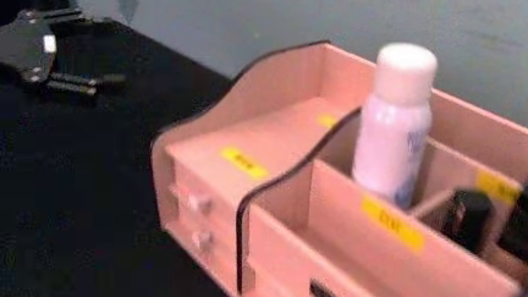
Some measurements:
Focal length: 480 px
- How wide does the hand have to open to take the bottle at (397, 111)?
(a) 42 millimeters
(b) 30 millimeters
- a
